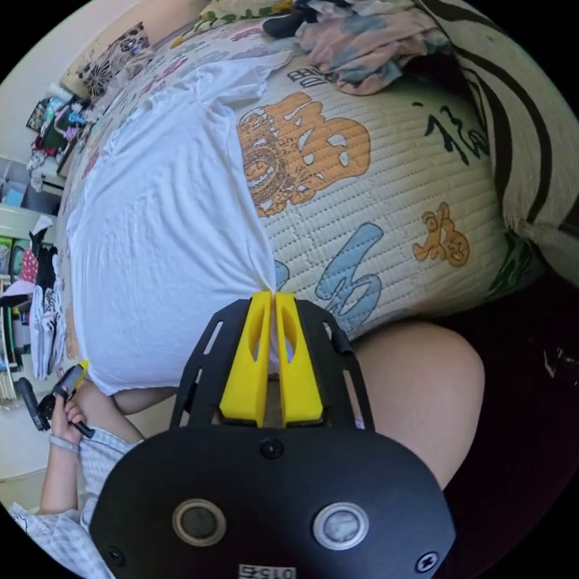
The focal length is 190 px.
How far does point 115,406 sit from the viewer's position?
0.913 feet

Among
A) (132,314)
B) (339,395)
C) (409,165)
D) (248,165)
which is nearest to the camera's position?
(339,395)

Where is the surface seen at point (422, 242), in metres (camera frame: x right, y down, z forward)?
(0.102, -0.036, 0.128)

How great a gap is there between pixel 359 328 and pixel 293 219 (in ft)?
0.34

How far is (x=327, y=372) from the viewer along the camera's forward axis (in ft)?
0.23

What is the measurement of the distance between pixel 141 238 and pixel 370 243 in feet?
0.86

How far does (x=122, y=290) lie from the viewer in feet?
0.70

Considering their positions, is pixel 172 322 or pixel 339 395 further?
pixel 172 322

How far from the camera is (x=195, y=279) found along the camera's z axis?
0.18 m

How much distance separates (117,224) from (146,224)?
90 millimetres

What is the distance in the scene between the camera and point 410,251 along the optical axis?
130mm

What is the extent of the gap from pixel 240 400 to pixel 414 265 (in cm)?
14.3

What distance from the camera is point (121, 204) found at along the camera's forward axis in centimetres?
22.5

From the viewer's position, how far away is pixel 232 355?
0.246 feet

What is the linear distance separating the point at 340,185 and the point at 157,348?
0.867ft

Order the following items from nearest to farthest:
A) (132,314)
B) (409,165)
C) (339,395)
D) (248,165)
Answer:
(339,395) < (409,165) < (248,165) < (132,314)

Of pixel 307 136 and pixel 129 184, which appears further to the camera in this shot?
pixel 129 184

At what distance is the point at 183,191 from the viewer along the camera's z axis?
190 mm

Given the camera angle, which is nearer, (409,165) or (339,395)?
(339,395)

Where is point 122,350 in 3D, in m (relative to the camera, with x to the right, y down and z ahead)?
(-0.253, 0.092, 0.220)

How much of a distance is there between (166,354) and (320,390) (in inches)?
8.42

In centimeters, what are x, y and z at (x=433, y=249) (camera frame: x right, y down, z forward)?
(11.1, -3.1, 12.6)

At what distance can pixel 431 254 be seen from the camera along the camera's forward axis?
127mm
